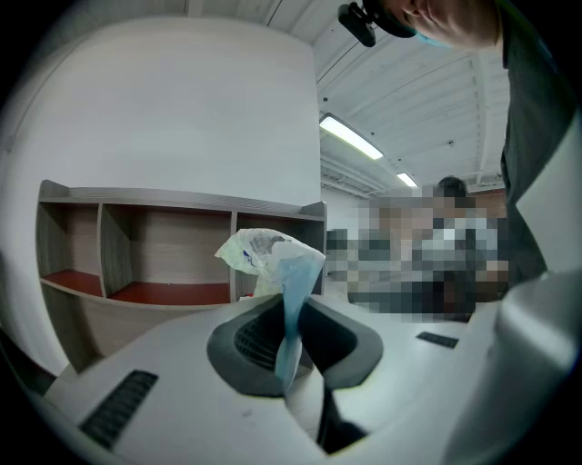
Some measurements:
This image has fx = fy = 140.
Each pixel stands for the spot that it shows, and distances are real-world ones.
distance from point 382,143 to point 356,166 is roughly 1.0 m
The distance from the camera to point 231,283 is 0.3 m.
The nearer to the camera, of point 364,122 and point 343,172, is point 364,122.
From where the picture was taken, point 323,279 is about 0.4 m away.
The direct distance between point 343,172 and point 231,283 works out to 3.7 m.
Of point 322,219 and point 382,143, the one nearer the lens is point 322,219.
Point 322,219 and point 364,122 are 2.3 m apart.
